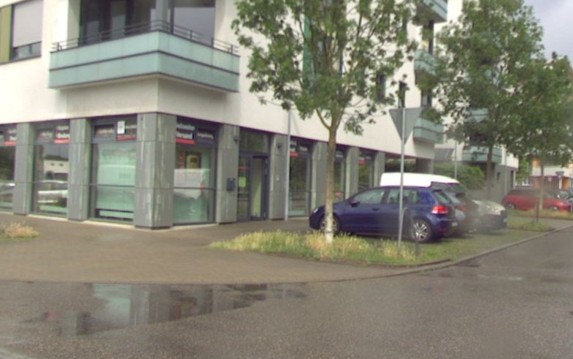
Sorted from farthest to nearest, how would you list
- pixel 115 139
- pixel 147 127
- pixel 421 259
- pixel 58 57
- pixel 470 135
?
pixel 470 135 > pixel 58 57 > pixel 115 139 > pixel 147 127 > pixel 421 259

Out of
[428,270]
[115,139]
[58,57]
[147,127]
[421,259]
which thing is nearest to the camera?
[428,270]

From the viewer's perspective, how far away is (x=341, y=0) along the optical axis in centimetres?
1423

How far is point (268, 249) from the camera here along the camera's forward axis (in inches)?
611

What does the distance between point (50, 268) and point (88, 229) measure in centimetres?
840

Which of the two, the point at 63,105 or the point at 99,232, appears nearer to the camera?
the point at 99,232

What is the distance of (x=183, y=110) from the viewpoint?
20.6 metres

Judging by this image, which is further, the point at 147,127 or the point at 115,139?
the point at 115,139

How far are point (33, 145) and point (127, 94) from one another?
6.01 m

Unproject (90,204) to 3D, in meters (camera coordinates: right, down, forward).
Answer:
(-5.92, 0.74, 22.25)

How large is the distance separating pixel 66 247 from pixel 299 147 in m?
12.7

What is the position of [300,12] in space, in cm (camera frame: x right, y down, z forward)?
(27, -307, 1362)

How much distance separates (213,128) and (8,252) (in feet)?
28.4

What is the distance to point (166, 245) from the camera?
16.9 metres

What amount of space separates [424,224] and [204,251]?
6.42 m

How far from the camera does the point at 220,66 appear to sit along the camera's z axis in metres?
21.4

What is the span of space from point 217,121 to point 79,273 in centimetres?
1024

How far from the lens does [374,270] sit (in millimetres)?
13598

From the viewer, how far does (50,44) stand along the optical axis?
2385 cm

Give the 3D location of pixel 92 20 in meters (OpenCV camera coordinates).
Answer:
(-7.54, -6.02, 28.36)

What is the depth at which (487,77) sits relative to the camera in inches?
1032

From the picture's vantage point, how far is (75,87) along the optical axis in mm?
21931

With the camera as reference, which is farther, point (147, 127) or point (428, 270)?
point (147, 127)
